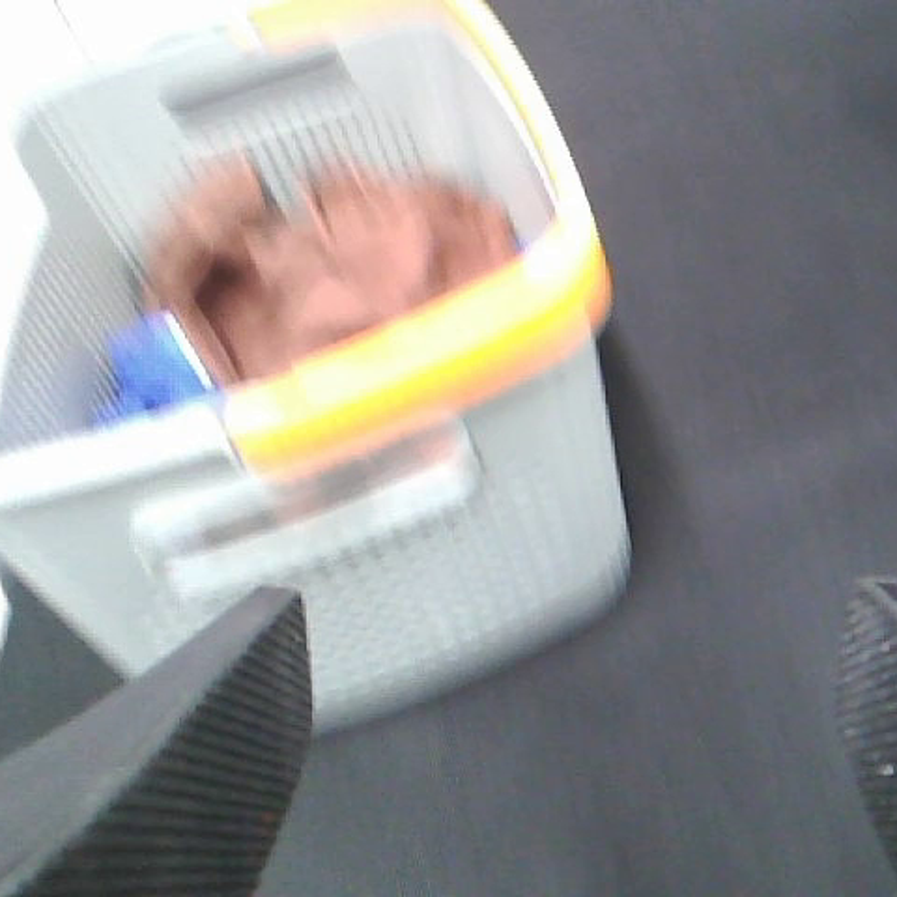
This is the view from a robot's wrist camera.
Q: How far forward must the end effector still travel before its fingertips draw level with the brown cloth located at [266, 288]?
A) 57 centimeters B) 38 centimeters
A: B)
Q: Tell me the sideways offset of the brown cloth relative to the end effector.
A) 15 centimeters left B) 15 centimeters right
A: A)
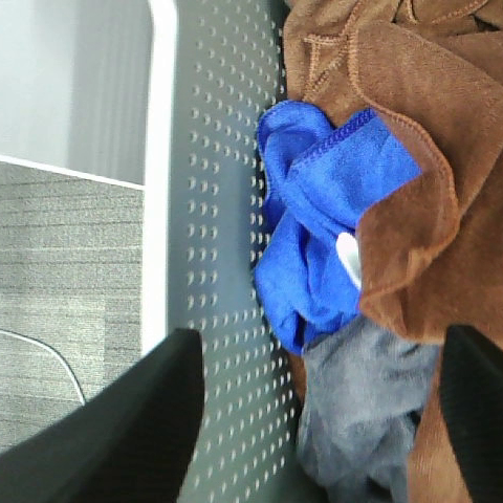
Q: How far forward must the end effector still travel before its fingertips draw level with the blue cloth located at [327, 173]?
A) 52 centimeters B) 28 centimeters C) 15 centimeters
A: C)
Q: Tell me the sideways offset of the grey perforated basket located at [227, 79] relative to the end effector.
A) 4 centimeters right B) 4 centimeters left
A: B)
